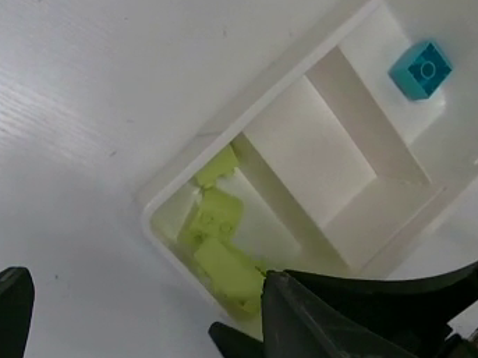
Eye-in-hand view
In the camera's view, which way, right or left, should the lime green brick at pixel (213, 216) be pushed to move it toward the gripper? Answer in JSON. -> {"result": "left"}
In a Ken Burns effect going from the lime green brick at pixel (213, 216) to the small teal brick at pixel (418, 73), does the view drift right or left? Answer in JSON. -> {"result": "right"}
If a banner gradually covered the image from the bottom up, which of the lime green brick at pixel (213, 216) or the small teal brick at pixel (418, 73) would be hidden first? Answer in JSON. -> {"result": "the lime green brick"}
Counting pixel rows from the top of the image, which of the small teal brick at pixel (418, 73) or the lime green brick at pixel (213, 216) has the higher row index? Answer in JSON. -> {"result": "the lime green brick"}
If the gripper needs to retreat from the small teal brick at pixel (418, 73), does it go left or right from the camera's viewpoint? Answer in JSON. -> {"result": "left"}
